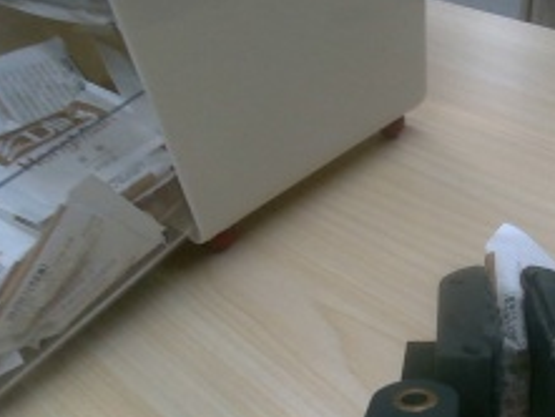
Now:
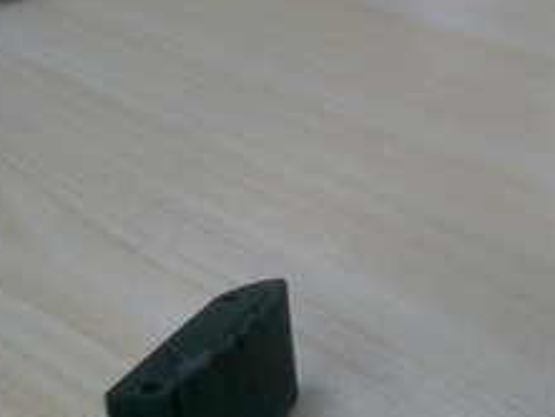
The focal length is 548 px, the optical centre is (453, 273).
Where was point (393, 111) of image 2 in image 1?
out of view
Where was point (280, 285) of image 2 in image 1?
on the gripper
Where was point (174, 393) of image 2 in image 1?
on the gripper
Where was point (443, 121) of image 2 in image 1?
out of view
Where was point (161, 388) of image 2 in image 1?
on the gripper
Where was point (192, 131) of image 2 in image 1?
out of view
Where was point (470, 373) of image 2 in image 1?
out of view
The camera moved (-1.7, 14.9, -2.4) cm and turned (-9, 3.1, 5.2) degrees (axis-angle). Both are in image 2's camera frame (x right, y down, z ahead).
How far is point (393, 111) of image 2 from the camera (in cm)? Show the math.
Same point in image 1: out of view, so can't triangulate
Depth by eye ≈ 15.4 cm
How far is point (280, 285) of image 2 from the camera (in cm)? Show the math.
Same point in image 1: it moves with the camera, so can't triangulate
Depth by eye ≈ 8.6 cm
